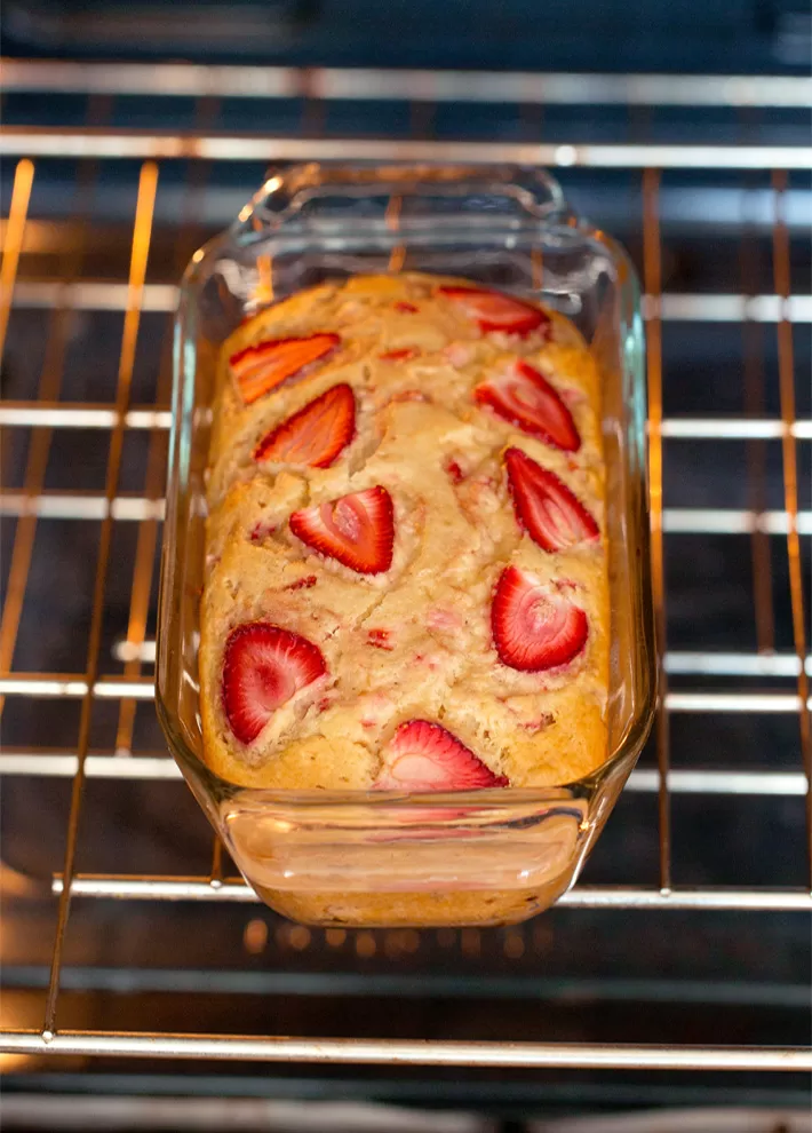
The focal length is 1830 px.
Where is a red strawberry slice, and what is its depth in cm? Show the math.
Pixel: (432, 762)
Edge pixels: (384, 753), (508, 781)
Size in the image = √((508 − 384)² + (781 − 753)²) = 127 px
Actual size ≈ 3.3 cm
Distance = focal length × actual size / size in the image = 1830 × 3.3 / 127 = 47.6 cm
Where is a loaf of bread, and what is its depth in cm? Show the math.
Pixel: (406, 544)
Edge pixels: (401, 786), (411, 274)
Size in the image = √((411 − 401)² + (786 − 274)²) = 512 px
Actual size ≈ 14.1 cm
Distance = focal length × actual size / size in the image = 1830 × 14.1 / 512 = 50.4 cm
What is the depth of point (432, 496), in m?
0.51
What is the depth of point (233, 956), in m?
0.56
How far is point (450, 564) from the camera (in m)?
0.50
